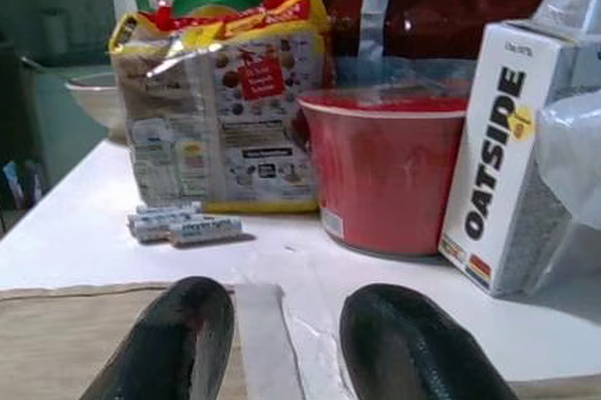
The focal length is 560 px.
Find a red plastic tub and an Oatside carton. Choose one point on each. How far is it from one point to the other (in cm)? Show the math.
Red plastic tub: at (384, 141), depth ≈ 29.8 cm
Oatside carton: at (505, 216), depth ≈ 26.3 cm
Offset across the image ≈ 6.4 cm
Depth offset = 29.8 − 26.3 = 3.5 cm
Distance = √(offset across the image² + depth offset²) = √(6.4² + 3.5²) = 7.3 cm
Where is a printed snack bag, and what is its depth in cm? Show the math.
Pixel: (211, 85)
Opposite edges: (123, 97), (323, 84)
Size in pixels = √((323 − 123)² + (97 − 84)²) = 200 px
True size ≈ 14.2 cm
Distance = focal length × true size ÷ size in pixels = 560 × 14.2 ÷ 200 = 39.8 cm
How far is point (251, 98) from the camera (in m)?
0.378
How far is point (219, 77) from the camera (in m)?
0.378
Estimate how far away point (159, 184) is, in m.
0.423
